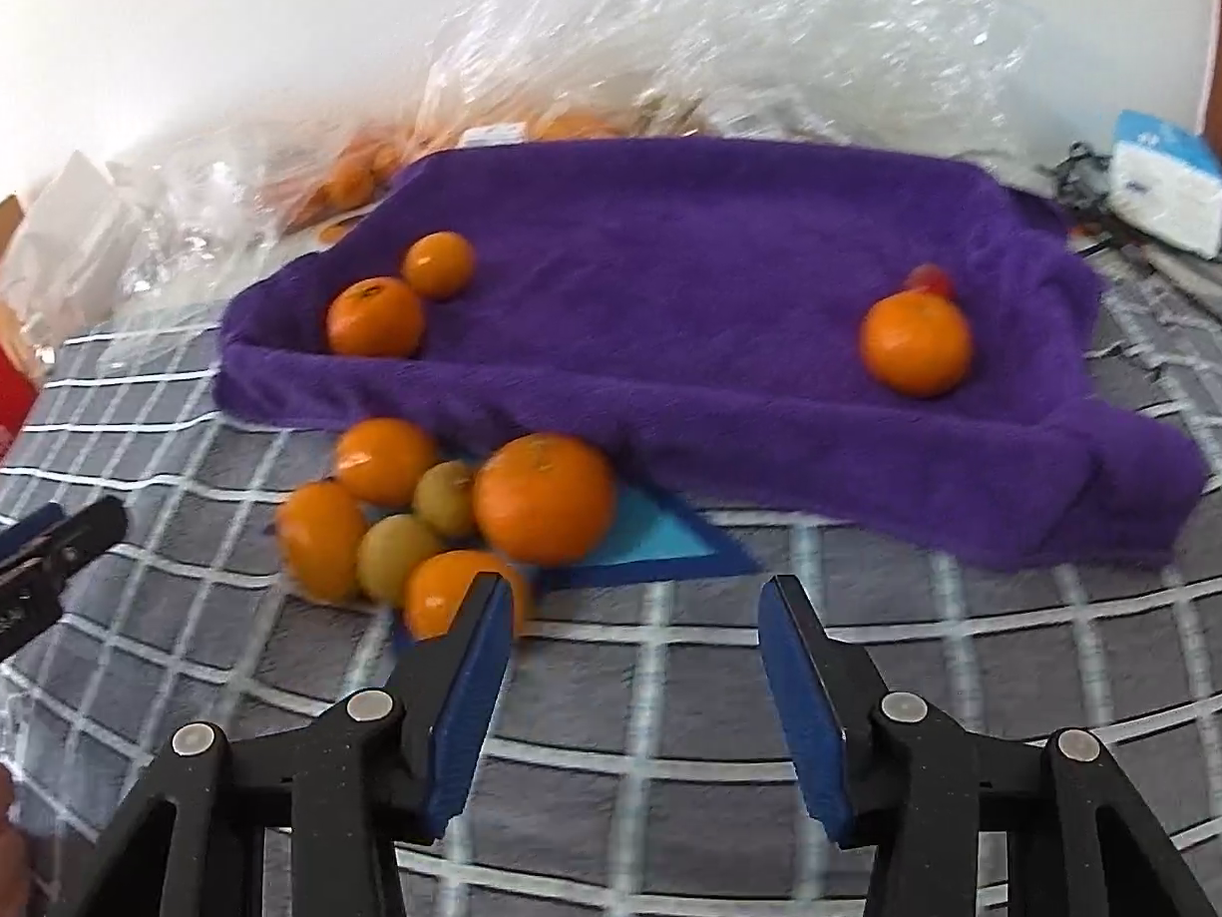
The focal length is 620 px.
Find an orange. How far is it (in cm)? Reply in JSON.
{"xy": [548, 493], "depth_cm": 17.0}
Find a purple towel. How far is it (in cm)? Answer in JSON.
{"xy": [669, 303], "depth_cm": 25.8}
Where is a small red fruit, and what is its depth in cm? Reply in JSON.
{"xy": [930, 276], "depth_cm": 22.5}
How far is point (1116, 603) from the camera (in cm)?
14.3
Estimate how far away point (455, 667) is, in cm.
8.4
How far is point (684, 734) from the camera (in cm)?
14.3
